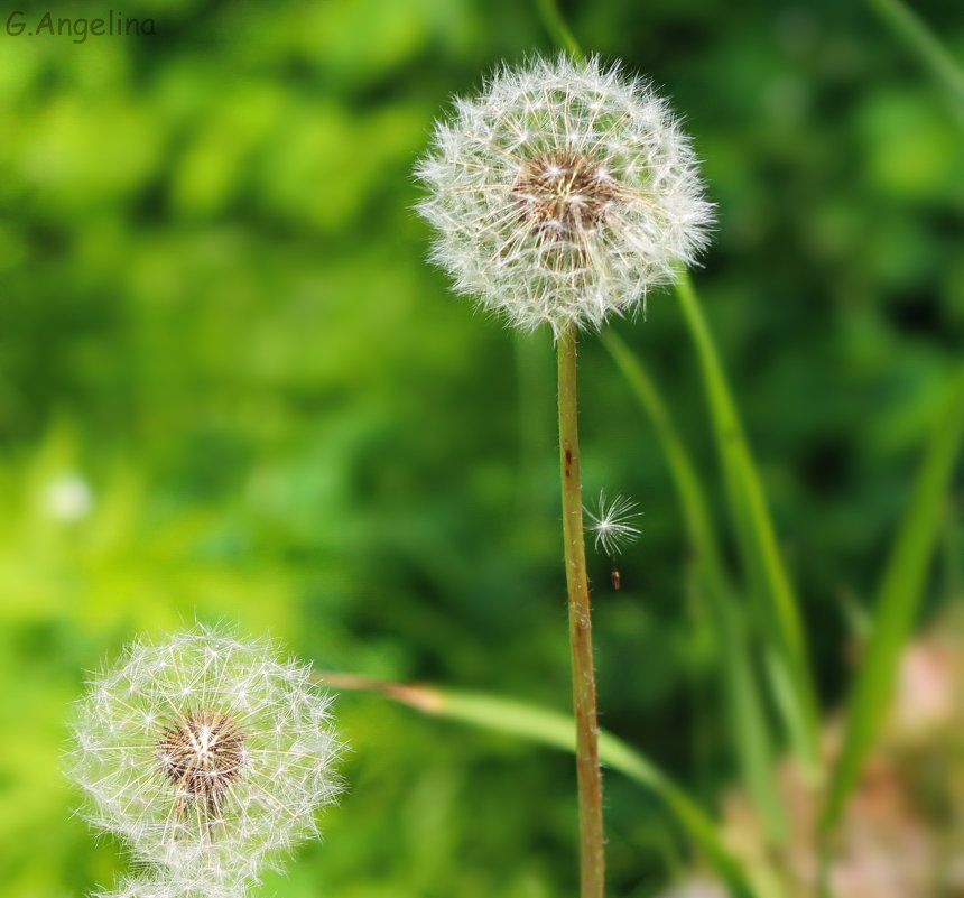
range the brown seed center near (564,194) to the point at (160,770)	100 mm
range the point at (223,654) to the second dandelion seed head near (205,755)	30 mm
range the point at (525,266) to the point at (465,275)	10 mm
